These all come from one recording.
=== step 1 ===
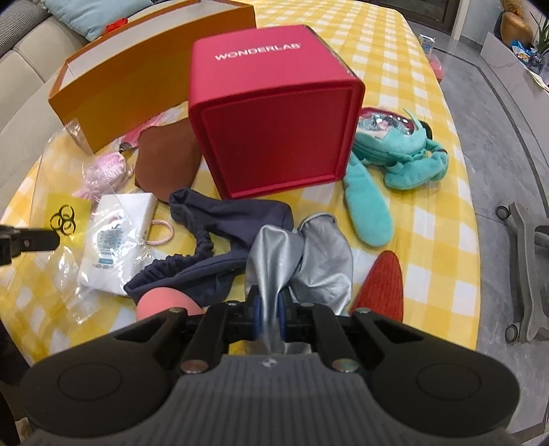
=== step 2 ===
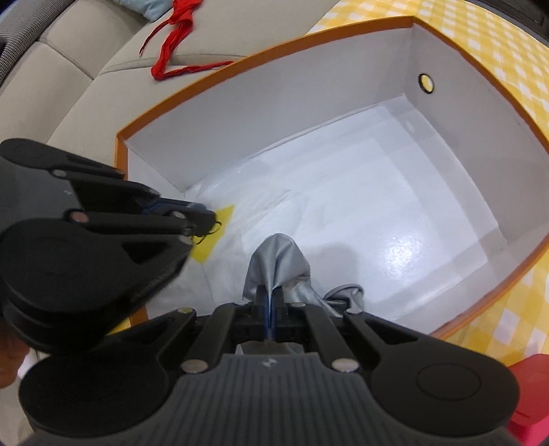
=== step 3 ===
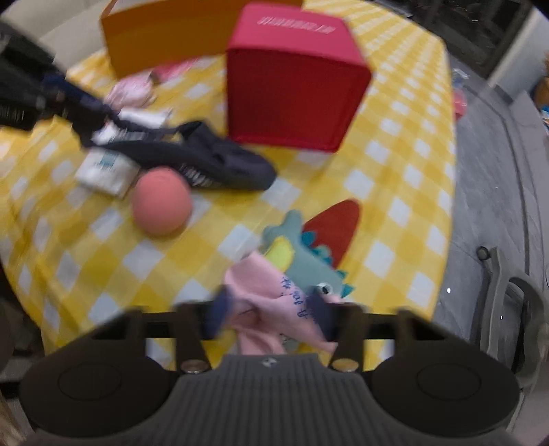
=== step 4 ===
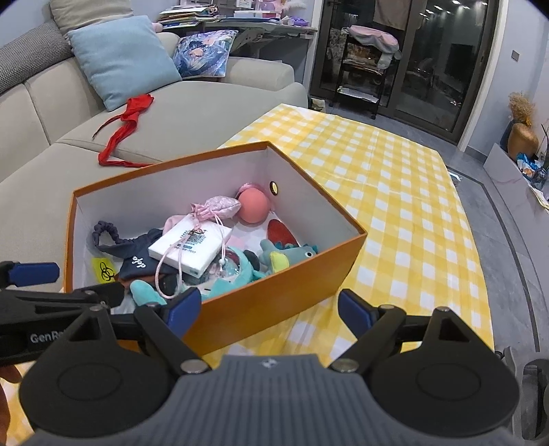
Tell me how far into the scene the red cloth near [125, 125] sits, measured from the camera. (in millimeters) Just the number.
560
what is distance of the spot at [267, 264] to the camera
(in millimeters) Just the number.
310
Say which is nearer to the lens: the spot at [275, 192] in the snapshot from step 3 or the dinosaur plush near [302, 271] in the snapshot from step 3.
dinosaur plush near [302, 271] in the snapshot from step 3
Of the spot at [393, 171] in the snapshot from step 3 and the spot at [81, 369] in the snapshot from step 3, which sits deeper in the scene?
spot at [393, 171] in the snapshot from step 3
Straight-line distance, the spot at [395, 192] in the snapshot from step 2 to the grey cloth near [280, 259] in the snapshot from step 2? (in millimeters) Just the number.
135
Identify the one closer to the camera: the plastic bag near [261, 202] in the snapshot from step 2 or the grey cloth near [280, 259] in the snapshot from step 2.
grey cloth
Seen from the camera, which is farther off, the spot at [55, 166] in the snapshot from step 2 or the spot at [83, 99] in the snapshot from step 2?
spot at [83, 99] in the snapshot from step 2
